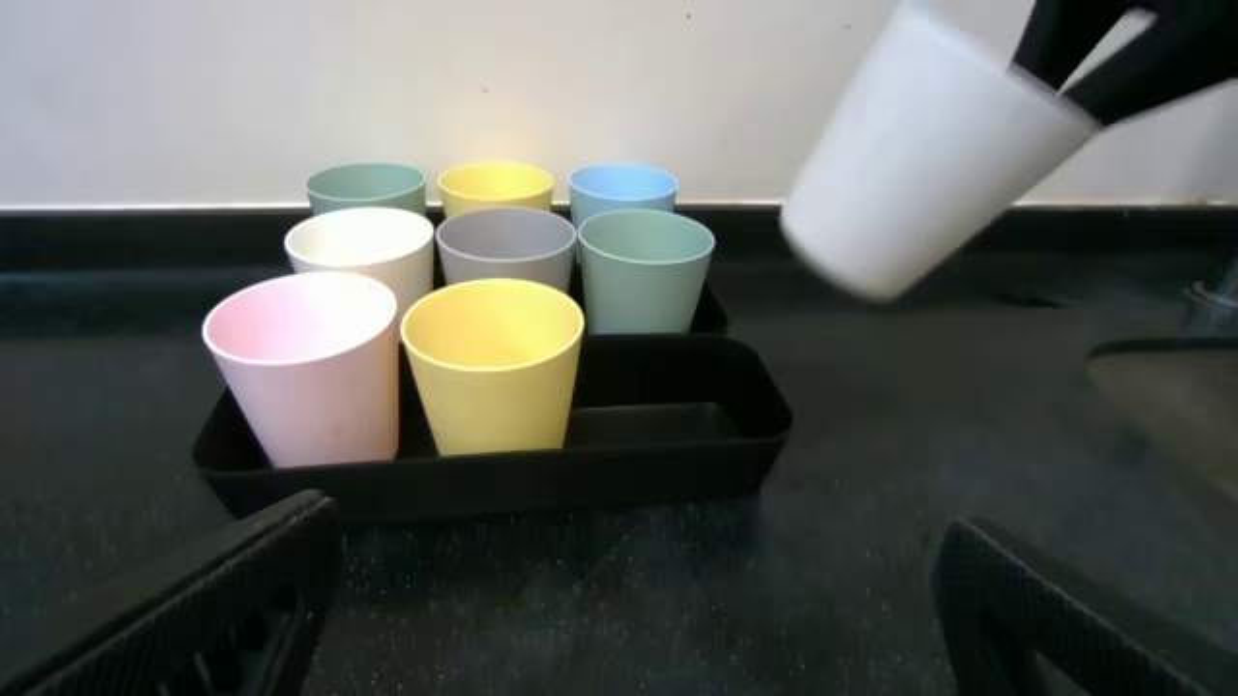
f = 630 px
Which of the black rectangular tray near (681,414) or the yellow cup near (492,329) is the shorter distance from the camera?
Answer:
the yellow cup
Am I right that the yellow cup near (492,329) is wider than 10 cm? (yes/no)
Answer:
no
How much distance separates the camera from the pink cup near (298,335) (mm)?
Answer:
283 mm
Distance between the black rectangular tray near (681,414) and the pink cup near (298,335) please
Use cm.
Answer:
19.7 cm
